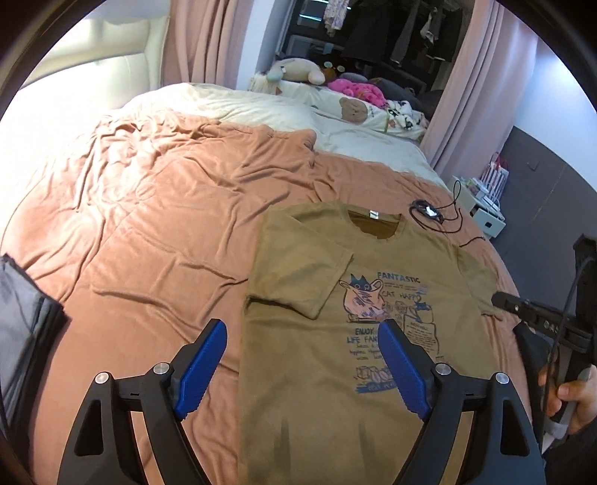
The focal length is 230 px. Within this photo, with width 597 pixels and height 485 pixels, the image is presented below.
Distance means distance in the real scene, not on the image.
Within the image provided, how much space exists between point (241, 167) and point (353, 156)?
486mm

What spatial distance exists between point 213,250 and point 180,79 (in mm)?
1378

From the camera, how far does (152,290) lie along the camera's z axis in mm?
294

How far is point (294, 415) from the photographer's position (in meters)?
0.230

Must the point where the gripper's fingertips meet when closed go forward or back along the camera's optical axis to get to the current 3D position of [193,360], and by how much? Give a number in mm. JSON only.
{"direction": "back", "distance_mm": 55}

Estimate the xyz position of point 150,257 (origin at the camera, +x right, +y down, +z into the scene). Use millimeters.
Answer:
(-253, -2, 332)

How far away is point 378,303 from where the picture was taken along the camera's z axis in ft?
1.254

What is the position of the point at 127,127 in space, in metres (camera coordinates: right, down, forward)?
(-0.530, -0.406, 0.469)

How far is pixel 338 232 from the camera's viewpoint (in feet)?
1.569

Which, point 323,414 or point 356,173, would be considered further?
point 356,173

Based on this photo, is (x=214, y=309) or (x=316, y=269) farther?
(x=316, y=269)

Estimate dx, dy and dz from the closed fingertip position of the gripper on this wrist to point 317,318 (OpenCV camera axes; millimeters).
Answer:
(28, 55, 206)

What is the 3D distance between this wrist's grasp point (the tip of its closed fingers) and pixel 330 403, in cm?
19.5

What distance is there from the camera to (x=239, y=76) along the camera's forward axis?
106.5cm

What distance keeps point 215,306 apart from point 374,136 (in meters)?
1.248

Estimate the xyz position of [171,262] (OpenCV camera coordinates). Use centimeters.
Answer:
(-20.8, 0.6, 33.4)

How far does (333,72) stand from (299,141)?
1.314 metres

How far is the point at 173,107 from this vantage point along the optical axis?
25.42 inches

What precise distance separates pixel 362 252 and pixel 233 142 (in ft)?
1.702

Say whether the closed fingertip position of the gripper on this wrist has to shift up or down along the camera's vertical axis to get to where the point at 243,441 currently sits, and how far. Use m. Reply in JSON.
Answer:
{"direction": "down", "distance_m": 0.170}

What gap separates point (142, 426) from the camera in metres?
0.166

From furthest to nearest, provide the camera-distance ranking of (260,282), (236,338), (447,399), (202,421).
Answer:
(260,282) > (236,338) > (202,421) > (447,399)

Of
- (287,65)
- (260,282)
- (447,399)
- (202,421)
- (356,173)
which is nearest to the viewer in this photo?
(447,399)

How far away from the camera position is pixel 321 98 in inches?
46.24

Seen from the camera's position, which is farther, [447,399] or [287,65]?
[287,65]

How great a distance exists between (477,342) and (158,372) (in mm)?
539

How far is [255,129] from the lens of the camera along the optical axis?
2.243 ft
